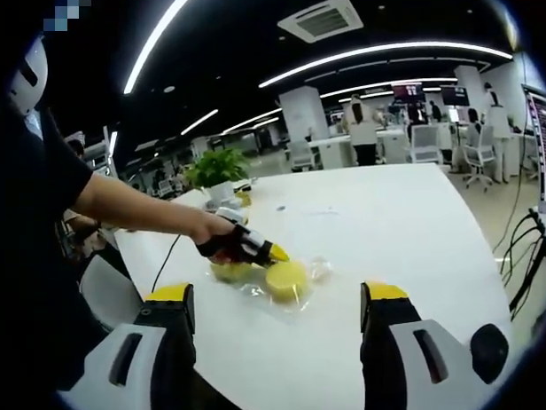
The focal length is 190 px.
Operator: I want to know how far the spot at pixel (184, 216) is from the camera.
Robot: I'd say 319 mm.
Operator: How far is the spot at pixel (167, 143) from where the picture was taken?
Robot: Roughly 4676 mm from the viewpoint.
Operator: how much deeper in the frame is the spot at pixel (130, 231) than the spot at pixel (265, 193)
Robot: It's 170 mm deeper.
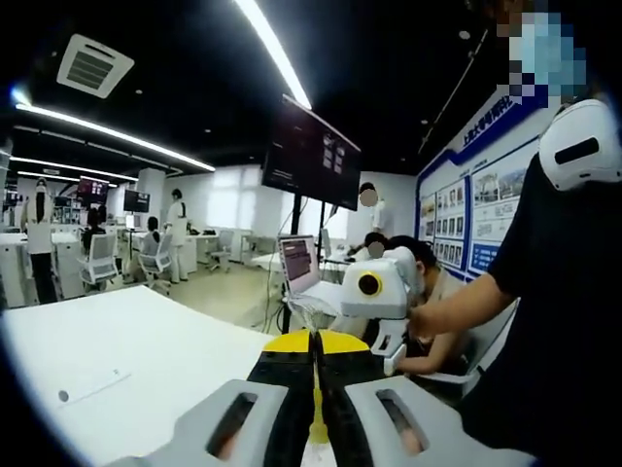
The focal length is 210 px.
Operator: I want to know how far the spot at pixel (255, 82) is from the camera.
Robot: I'd say 1964 mm.
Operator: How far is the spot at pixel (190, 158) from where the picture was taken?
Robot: Roughly 4017 mm from the viewpoint.
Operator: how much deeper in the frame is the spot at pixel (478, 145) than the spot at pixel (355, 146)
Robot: It's 486 mm deeper.
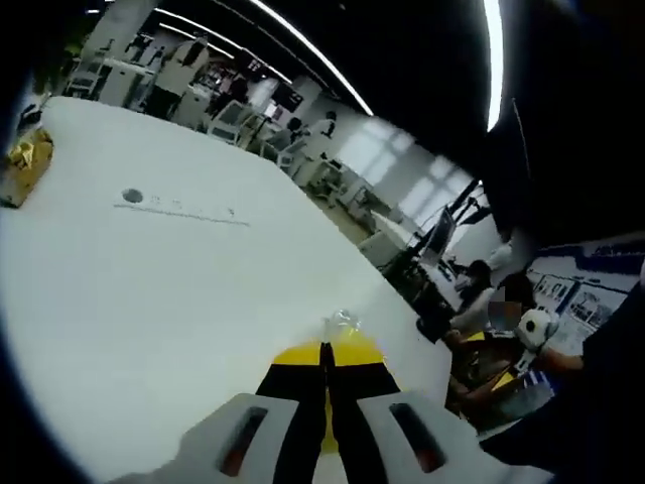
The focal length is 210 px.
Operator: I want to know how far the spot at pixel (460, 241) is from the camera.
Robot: I'd say 3782 mm.
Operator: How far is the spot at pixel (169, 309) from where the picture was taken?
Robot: Roughly 179 mm from the viewpoint.
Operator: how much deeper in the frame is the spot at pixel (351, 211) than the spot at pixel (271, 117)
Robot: It's 1940 mm deeper.
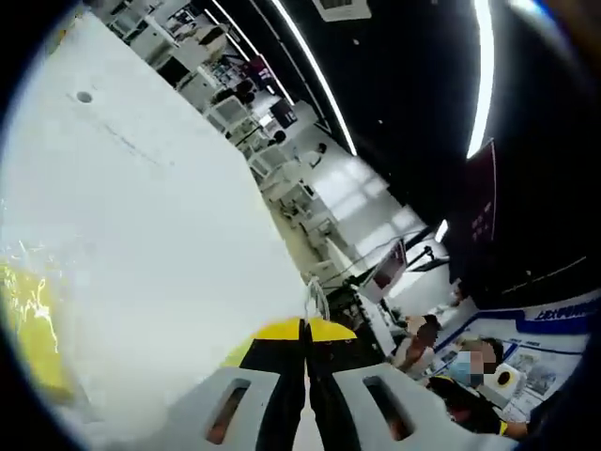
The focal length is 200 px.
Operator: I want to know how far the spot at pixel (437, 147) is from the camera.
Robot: I'd say 2394 mm.
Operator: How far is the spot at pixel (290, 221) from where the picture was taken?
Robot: Roughly 4531 mm from the viewpoint.
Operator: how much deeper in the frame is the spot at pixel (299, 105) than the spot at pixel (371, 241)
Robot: It's 721 mm deeper.
